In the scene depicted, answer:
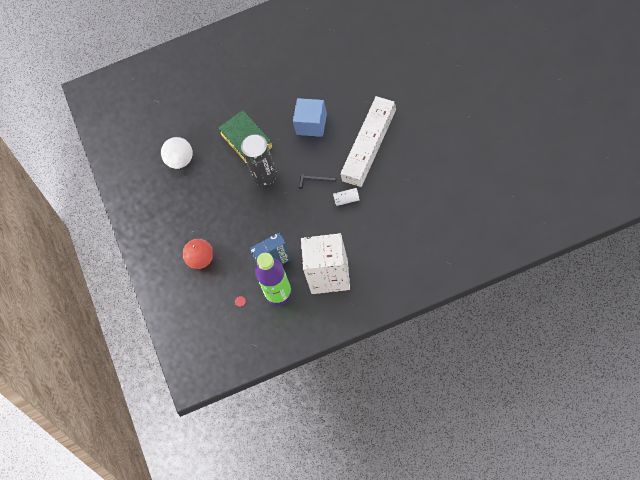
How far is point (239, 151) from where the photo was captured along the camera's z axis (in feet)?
8.167

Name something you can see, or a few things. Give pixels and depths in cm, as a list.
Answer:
- bottle [273,279]: 225.1 cm
- box [272,248]: 232.1 cm

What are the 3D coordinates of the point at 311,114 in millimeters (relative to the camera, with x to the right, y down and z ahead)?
(-18, -265, 2471)

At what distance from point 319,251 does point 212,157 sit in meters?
0.406

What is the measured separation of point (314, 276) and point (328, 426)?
704 mm

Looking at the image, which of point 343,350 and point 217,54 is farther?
point 343,350

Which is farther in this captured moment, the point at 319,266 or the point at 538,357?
the point at 538,357

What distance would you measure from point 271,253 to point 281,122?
35.2cm

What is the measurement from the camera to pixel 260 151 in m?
2.360

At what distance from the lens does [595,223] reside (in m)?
2.344

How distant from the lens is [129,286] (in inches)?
122.13

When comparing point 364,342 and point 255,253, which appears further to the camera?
point 364,342

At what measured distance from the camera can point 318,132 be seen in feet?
8.191

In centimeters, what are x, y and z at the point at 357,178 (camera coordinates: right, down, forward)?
(7.7, -12.7, 241.8)

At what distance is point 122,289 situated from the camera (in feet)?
10.173

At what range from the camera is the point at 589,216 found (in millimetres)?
2352

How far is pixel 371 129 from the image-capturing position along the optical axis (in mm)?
2464

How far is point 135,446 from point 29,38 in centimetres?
135.7
